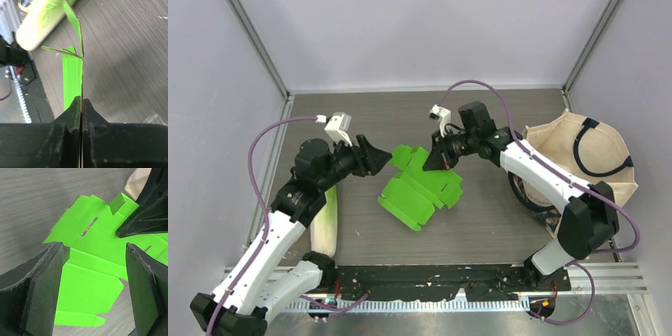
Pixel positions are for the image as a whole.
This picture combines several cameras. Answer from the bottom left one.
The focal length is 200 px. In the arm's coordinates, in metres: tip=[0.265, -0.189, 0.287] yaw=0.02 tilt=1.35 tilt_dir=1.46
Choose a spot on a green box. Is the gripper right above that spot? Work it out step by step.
Green box: pixel (103, 252)
Going straight down, the gripper lands at: (20, 287)
Error right in the picture ~ 0.079 m
Error up in the picture ~ 0.036 m
Picture right, in the arm's axes = (cos(yaw), sin(yaw)) = (cos(0.02), sin(0.02)) = (1.000, 0.020)
Picture up, in the arm's axes = (-sin(yaw), cos(yaw)) = (-0.020, 1.000)
Move = error right * picture right + error up * picture up = 0.079 * (1.000, 0.020) + 0.036 * (-0.020, 1.000) = (0.078, 0.038) m
Target = tip + move = (0.265, -0.189) + (0.078, 0.038) = (0.343, -0.151) m
Distance to move = sqrt(0.078**2 + 0.038**2) = 0.087 m
Lined up (within 0.02 m)? 0.087 >= 0.02, so no
